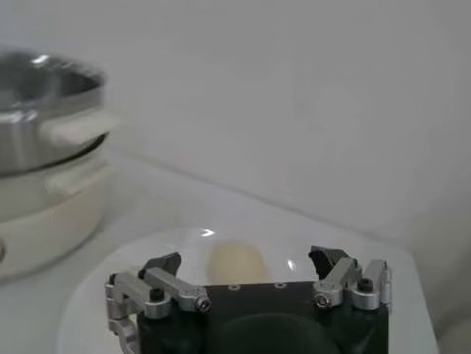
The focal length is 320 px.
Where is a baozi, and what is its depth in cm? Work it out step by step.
Position in the image: (235, 262)
Edge pixels: (208, 262), (263, 262)
Span in pixels = 263 − 208 = 55 px
Real span ≈ 7.8 cm
Depth = focal length × real span / span in pixels = 320 × 7.8 / 55 = 45.4 cm
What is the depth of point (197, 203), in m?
0.599
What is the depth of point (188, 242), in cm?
46.3
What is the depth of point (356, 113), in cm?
51.3
